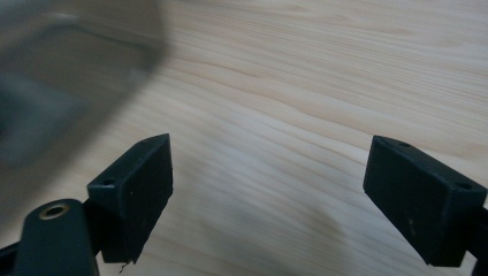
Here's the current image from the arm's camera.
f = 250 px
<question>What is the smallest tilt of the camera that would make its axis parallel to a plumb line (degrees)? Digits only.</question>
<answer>34</answer>
